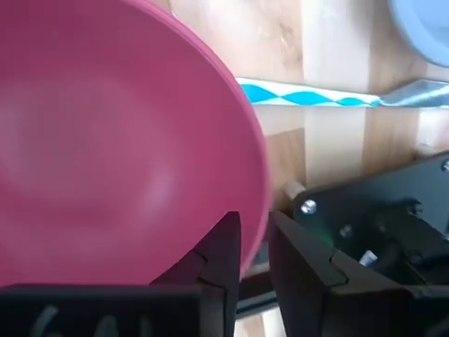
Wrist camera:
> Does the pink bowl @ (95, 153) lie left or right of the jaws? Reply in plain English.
From the hand's current position, the pink bowl @ (95, 153) is to the left.
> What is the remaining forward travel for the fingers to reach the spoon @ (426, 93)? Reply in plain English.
Ignoring sideways offset, the spoon @ (426, 93) is ahead of the fingertips along the gripper's axis by 10.6 cm.
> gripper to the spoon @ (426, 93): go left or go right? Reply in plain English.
Relative to my fingers, the spoon @ (426, 93) is on my right.
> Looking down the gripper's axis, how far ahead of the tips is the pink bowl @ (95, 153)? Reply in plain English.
The forward distance from the fingertips along the gripper's pointing direction to the pink bowl @ (95, 153) is 6.0 cm.
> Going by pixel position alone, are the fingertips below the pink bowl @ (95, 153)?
Yes.
